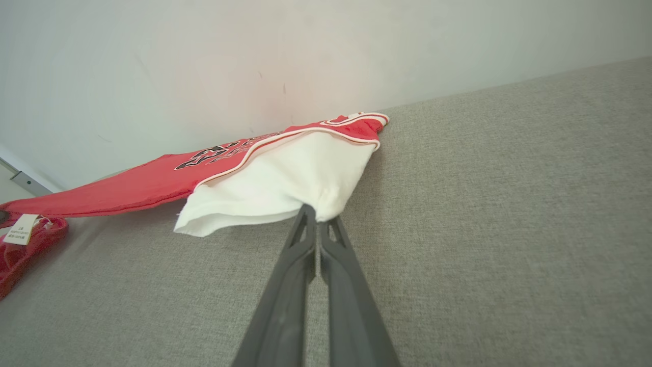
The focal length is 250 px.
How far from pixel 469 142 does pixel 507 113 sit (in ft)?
0.170

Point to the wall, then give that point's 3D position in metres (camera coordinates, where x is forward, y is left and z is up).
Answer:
[255,60], at (0.437, 0.122, 0.212)

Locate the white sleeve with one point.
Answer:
[286,184]

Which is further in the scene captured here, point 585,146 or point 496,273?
point 585,146

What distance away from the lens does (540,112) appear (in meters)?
0.195

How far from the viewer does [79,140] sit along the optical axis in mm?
689

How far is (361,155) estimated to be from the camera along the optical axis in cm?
18.2

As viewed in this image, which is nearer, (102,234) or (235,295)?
(235,295)

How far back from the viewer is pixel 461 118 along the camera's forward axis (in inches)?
8.80

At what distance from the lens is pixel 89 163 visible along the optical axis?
2.494ft

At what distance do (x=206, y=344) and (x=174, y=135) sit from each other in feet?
1.923

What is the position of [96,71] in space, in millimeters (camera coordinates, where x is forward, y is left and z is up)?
(510, 485, 236)

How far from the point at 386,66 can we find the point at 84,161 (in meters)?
0.930

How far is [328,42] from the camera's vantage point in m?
0.394

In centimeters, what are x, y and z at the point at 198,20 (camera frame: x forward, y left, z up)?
(40.4, 20.8, 26.6)

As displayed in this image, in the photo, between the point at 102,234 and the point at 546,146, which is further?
the point at 102,234

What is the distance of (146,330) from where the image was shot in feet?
0.543

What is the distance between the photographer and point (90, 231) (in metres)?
0.299

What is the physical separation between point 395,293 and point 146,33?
0.569m
